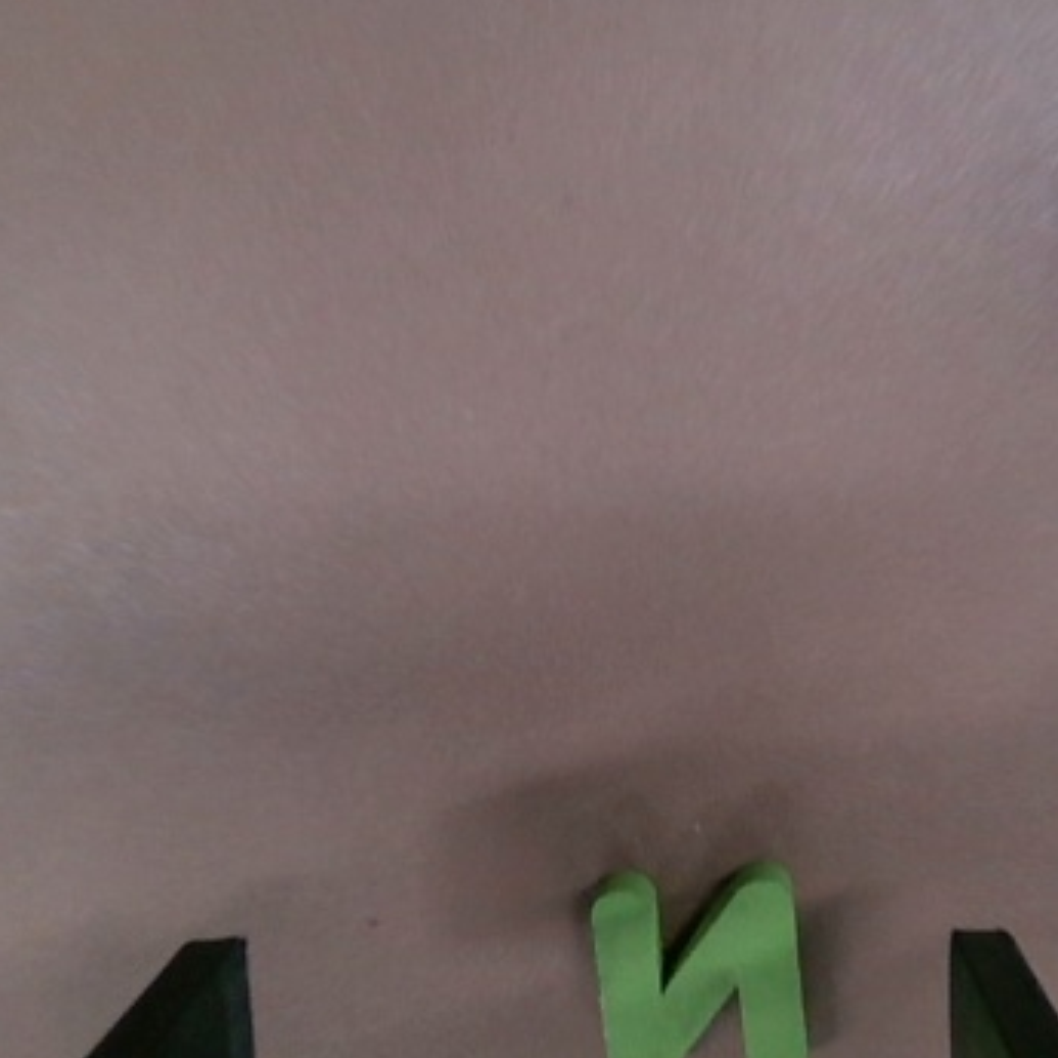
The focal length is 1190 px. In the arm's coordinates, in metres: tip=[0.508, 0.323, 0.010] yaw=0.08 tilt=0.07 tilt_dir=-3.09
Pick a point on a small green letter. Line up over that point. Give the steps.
Small green letter: pixel (743, 949)
Where the gripper would land: (606, 930)
Offset right in the image: about 0.020 m
Offset up in the image: about -0.003 m
Image right, in the arm's axes = (cos(yaw), sin(yaw)) = (cos(0.08), sin(0.08)) = (0.997, 0.080)
Image up, in the arm's axes = (-sin(yaw), cos(yaw)) = (-0.080, 0.997)
Move = offset right * image right + offset up * image up = 0.020 * (0.997, 0.080) + (-0.003) * (-0.080, 0.997) = (0.020, -0.001) m
Goal = tip + move = (0.508, 0.323) + (0.020, -0.001) = (0.528, 0.322) m
Length of the move = sqrt(0.020^2 + (-0.001)^2) = 0.02002 m
Lined up before the move (within 0.02 m)? 0.02002 >= 0.02, so no
